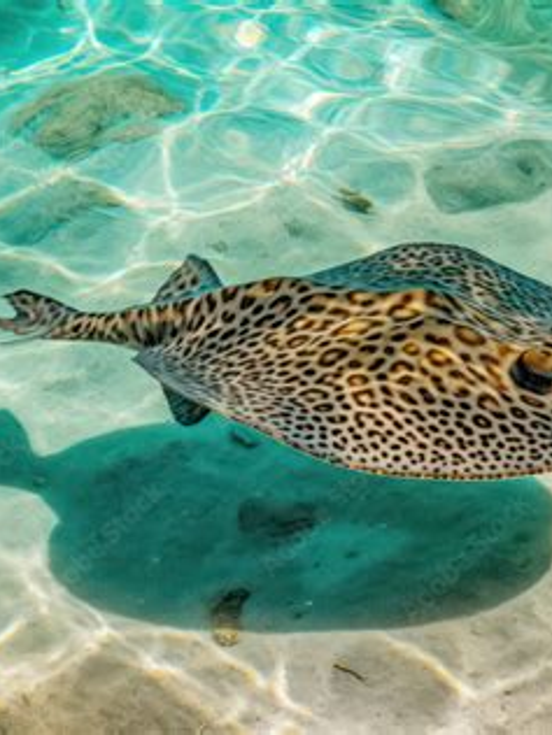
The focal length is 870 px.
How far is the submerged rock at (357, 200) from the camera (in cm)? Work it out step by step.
Opposite edges: (337, 195), (374, 207)
Real span ≈ 39.0 cm
Span in the image = √((374 − 337)² + (207 − 195)²) = 39 px
Distance = focal length × real span / span in the image = 870 × 39.0 / 39 = 870.0 cm
